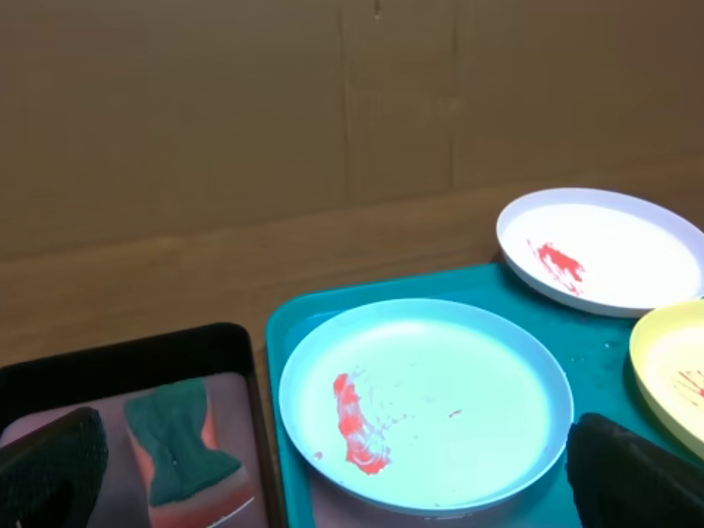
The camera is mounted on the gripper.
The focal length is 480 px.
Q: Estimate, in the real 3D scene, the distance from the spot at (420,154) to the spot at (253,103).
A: Approx. 222 mm
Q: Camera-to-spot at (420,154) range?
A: Approx. 622 mm
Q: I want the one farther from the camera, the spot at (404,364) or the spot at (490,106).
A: The spot at (490,106)
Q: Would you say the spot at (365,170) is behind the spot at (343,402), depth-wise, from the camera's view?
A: Yep
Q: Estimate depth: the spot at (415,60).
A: Approx. 569 mm
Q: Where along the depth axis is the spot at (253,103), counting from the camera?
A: Approx. 539 mm
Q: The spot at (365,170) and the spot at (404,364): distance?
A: Approx. 322 mm
